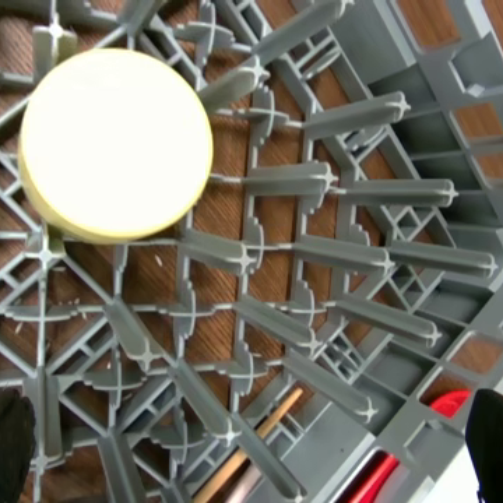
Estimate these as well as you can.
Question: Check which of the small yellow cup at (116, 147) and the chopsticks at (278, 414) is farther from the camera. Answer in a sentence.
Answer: The chopsticks are further away.

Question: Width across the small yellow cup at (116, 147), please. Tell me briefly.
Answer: 56 mm or so.

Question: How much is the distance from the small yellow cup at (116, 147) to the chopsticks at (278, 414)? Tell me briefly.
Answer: approx 213 mm

